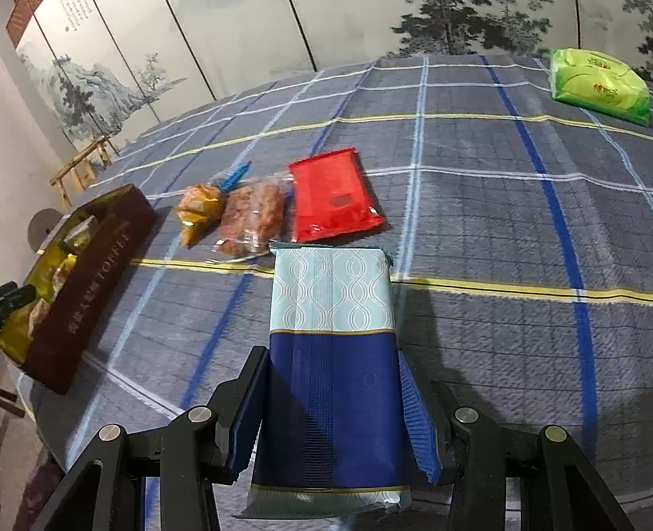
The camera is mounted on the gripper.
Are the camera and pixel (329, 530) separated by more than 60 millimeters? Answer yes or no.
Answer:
yes
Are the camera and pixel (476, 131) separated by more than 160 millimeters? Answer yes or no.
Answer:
yes
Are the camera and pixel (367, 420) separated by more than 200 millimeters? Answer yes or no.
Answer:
no
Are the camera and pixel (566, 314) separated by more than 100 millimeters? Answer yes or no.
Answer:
yes
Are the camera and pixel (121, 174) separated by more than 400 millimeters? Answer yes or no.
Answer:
yes
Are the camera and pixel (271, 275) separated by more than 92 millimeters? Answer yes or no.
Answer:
yes
